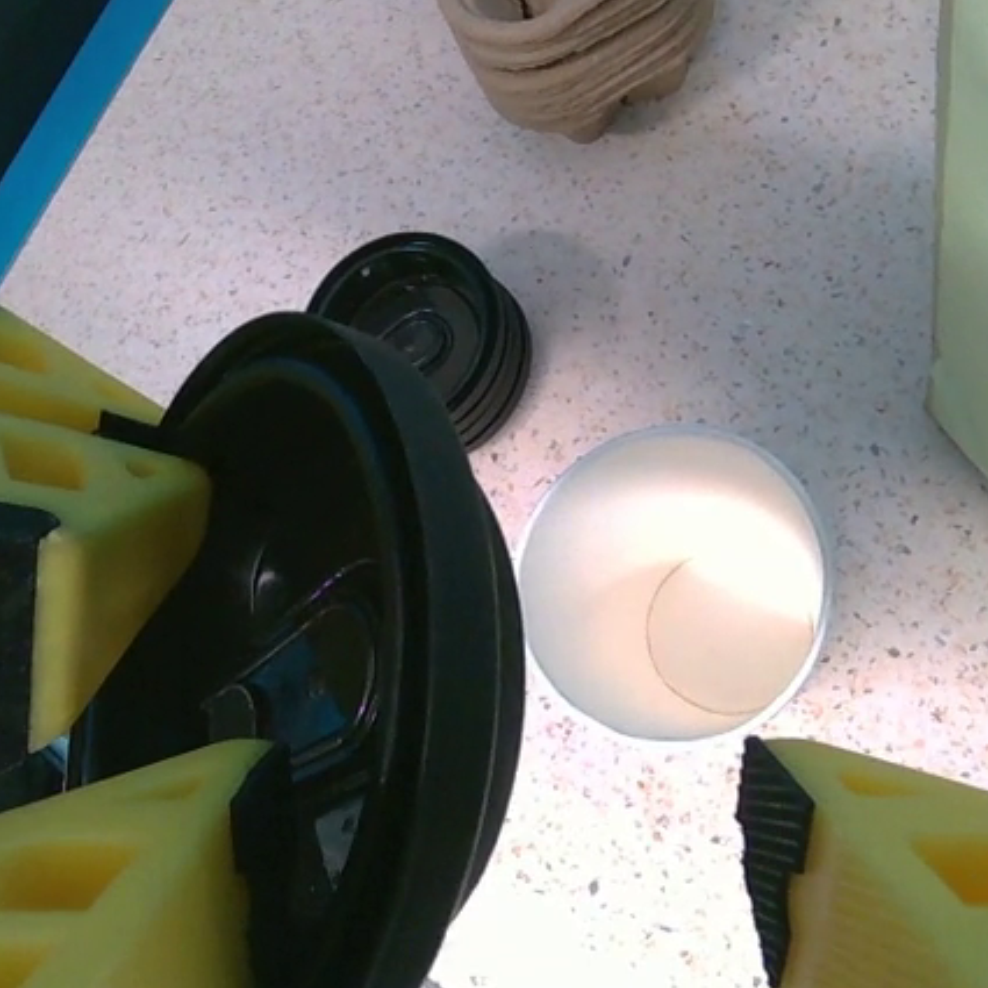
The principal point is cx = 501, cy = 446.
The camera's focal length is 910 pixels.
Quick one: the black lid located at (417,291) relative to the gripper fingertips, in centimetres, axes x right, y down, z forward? (-3.7, -10.1, 30.1)
